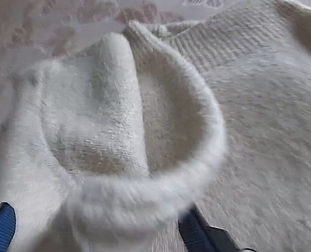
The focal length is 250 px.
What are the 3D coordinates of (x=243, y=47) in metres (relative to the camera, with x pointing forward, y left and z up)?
(0.210, -0.083, 0.070)

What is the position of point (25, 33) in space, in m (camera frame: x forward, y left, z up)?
(0.423, 0.247, 0.190)

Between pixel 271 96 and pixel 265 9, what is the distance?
93 mm

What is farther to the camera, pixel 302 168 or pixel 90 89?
pixel 90 89

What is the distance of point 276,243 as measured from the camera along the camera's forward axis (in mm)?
148

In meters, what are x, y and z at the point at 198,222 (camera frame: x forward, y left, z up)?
(0.096, -0.019, -0.038)

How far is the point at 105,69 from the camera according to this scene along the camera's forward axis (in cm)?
20.5

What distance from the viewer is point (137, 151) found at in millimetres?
171

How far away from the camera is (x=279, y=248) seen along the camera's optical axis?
5.68 inches

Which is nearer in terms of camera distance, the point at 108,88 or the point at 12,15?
the point at 108,88

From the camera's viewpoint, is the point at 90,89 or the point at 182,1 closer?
the point at 90,89

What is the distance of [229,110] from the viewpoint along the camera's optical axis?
7.78 inches

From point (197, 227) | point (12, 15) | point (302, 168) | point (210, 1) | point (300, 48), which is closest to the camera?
point (197, 227)

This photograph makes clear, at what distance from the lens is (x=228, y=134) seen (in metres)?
0.193

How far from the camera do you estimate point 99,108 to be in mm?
190

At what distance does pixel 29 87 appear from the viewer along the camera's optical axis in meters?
0.222

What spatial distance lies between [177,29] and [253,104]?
4.56 inches

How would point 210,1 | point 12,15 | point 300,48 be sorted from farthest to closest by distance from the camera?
point 12,15 > point 210,1 > point 300,48

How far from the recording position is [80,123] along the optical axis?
0.188 m

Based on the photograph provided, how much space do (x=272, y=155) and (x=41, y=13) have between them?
472mm

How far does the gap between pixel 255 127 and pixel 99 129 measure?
12.1cm

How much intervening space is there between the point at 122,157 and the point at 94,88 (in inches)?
2.73

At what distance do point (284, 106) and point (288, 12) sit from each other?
9.6 cm
